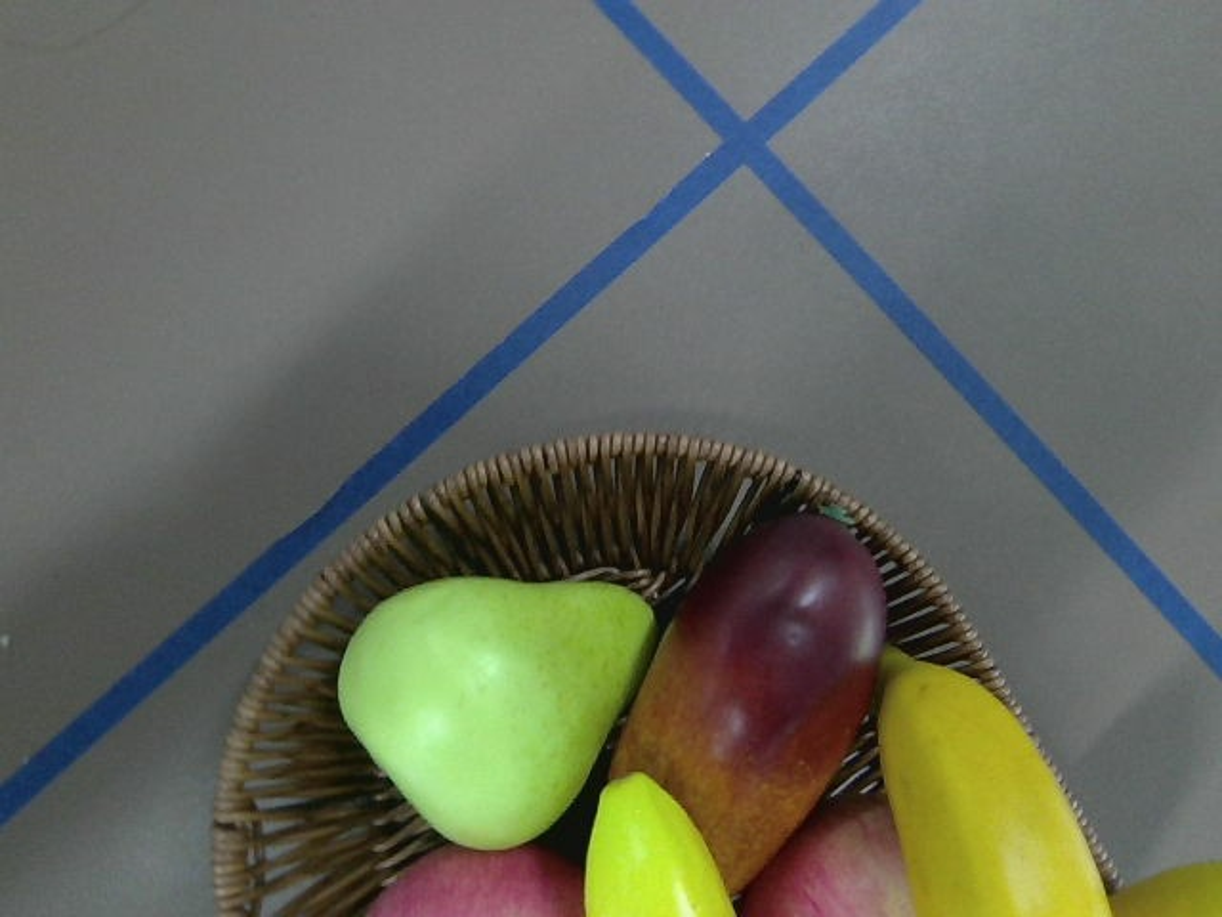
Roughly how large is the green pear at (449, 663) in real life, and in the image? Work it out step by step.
Real size ≈ 7.2 cm
Endpoints: (368, 618), (601, 749)
Apparent size = √((601 - 368)² + (749 - 618)²) = 267 px
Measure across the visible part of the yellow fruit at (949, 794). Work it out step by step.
Real size ≈ 3.8 cm
Endpoints: (893, 808), (1049, 770)
Apparent size = √((1049 - 893)² + (808 - 770)²) = 161 px
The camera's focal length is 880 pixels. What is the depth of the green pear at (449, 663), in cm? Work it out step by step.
Depth = focal length × real size / apparent size = 880 × 7.2 / 267 = 23.7 cm
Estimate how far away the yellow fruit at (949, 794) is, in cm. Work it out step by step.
Depth = focal length × real size / apparent size = 880 × 3.8 / 161 = 20.8 cm
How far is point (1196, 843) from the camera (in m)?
0.308
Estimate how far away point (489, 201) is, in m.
0.298
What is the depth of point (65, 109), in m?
0.289
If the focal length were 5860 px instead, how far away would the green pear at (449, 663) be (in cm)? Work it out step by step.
Depth = focal length × real size / apparent size = 5860 × 7.2 / 267 = 158.0 cm
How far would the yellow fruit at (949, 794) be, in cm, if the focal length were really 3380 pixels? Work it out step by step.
Depth = focal length × real size / apparent size = 3380 × 3.8 / 161 = 79.8 cm
